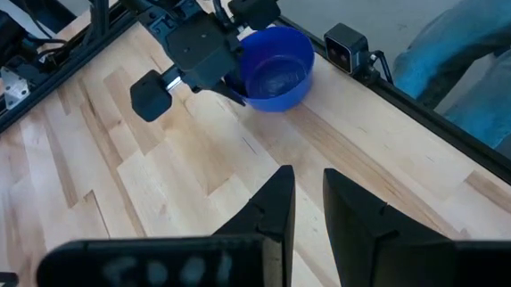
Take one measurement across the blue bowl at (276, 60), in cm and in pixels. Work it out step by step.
True size: about 10.9 cm
Edges: (277, 27), (277, 111)
Apparent size = 111 - 27 = 84 px
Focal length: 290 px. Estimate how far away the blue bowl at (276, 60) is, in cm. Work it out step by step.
Distance from the camera = focal length * true size / apparent size = 290 * 10.9 / 84 = 37.6 cm
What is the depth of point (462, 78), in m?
0.788
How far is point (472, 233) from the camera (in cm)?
25.3
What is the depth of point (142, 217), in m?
0.364
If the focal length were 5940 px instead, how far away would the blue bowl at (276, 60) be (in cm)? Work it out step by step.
Distance from the camera = focal length * true size / apparent size = 5940 * 10.9 / 84 = 770.8 cm
